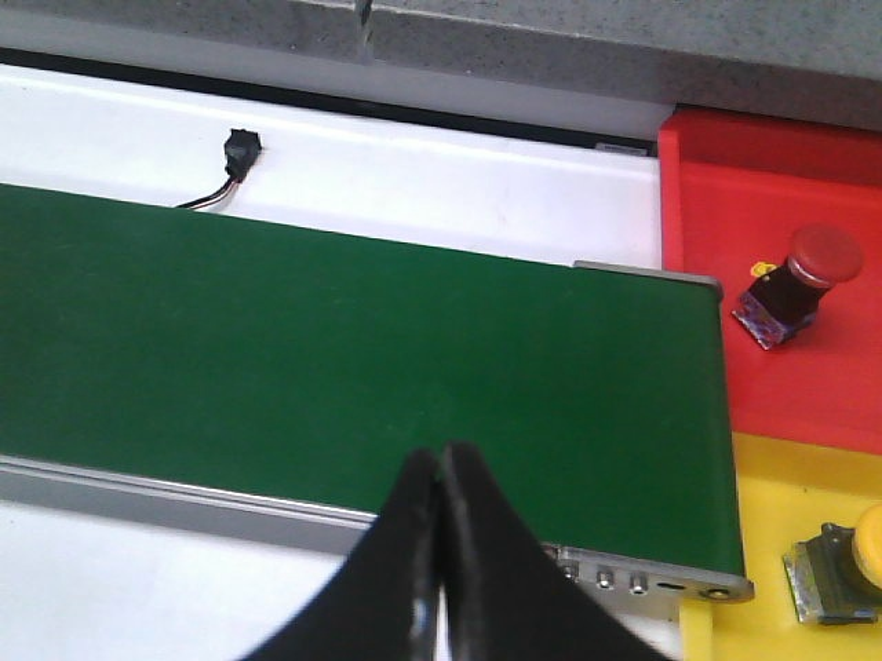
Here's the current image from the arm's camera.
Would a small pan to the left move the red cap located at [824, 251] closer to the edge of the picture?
yes

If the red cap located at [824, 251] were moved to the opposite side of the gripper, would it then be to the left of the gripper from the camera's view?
yes

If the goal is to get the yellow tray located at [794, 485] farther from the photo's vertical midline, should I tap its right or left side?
left

